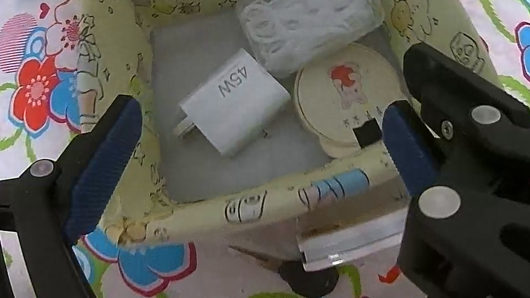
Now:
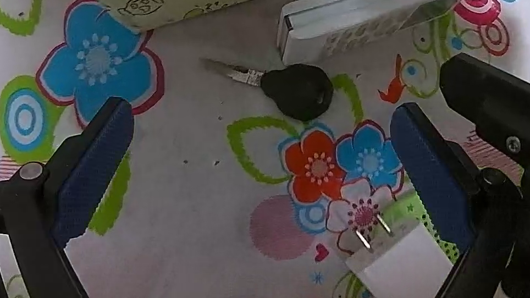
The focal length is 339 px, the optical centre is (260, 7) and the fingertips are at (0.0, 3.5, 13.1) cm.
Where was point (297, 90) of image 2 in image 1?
[308, 277]
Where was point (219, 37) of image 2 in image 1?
[246, 233]
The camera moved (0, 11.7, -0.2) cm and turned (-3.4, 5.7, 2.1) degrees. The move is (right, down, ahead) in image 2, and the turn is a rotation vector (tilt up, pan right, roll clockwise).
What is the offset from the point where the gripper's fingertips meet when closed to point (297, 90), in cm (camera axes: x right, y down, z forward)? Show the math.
Match in image 1: (308, 277)
Lens distortion: too large to triangulate
Estimated depth: about 17.9 cm
Right of the camera = (x - centre x) * depth / focal length = (297 - 260) * 17.9 / 339 = 2.0 cm
Down from the camera = (y - centre y) * depth / focal length = (90 - 7) * 17.9 / 339 = 4.4 cm
From the fingertips = (right, down, depth) - fingertips = (2.0, 4.4, 17.9) - (0.0, 3.5, 13.1) = (2.0, 0.9, 4.8) cm
Between the fingers? no
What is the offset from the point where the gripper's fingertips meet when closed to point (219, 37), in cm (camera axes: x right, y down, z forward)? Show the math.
Match in image 1: (246, 233)
Lens distortion: too large to triangulate
Estimated depth: about 19.6 cm
Right of the camera = (x - centre x) * depth / focal length = (219 - 260) * 19.6 / 339 = -2.4 cm
Down from the camera = (y - centre y) * depth / focal length = (37 - 7) * 19.6 / 339 = 1.7 cm
From the fingertips = (right, down, depth) - fingertips = (-2.4, 1.7, 19.6) - (0.0, 3.5, 13.1) = (-2.4, -1.8, 6.5) cm
Between the fingers? no
